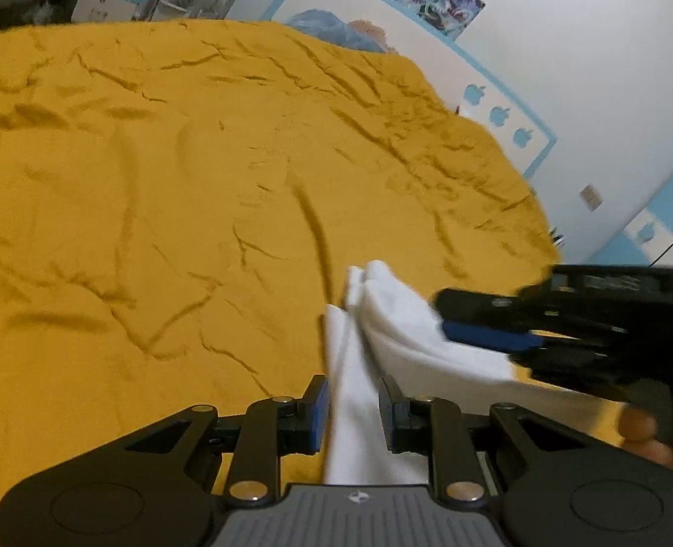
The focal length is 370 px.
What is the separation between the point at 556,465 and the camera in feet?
0.186

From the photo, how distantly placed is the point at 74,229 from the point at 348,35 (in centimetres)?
129.9

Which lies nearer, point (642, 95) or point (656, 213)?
point (642, 95)

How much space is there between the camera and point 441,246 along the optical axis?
612 millimetres

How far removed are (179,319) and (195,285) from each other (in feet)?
0.112

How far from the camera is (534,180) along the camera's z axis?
174.4cm

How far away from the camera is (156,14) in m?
1.116

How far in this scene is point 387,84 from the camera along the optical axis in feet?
3.867

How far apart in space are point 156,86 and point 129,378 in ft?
1.442

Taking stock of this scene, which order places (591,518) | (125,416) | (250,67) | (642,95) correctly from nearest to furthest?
1. (591,518)
2. (125,416)
3. (250,67)
4. (642,95)

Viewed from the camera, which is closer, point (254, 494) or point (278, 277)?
point (254, 494)

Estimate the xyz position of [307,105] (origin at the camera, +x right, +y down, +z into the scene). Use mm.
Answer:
(-71, -392, 787)

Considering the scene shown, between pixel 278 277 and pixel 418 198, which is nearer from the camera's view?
pixel 278 277

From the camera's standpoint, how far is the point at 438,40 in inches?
56.43

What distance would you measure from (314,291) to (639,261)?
208.2 cm

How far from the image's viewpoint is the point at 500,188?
1.229 m

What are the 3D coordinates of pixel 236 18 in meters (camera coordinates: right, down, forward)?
(-0.515, -1.280, 1.457)

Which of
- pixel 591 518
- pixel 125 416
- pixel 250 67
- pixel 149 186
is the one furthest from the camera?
pixel 250 67

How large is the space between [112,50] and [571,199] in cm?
215.7

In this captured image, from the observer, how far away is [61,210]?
21.7 centimetres

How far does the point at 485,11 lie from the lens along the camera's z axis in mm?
1323

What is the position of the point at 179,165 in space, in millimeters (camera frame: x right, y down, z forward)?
(-161, -112, 339)

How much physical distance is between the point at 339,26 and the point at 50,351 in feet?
4.596
